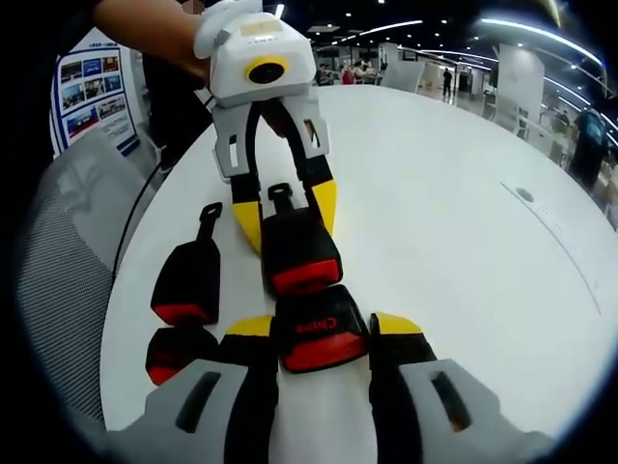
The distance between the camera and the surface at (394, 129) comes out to 40.9 centimeters.
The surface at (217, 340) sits 11.8 centimeters from the camera.
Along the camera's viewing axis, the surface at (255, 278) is 15.7 centimeters out.
